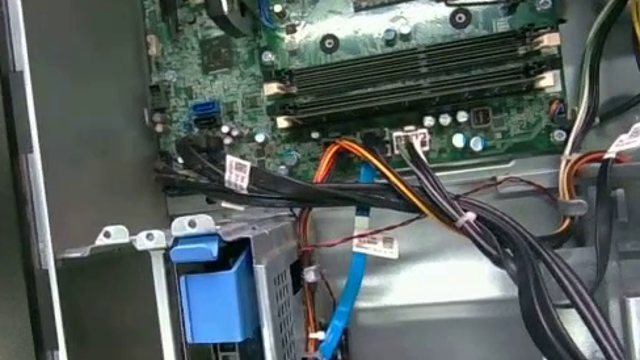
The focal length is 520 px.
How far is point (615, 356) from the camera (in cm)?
19.3
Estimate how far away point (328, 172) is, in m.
0.28
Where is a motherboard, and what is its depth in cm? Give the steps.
Pixel: (318, 13)
Edges: (147, 32), (558, 32)
Size in pixels = 558 - 147 = 411 px
Actual size ≈ 24.5 cm
Depth = focal length * actual size / size in pixels = 520 * 24.5 / 411 = 31.0 cm
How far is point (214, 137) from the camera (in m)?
0.32
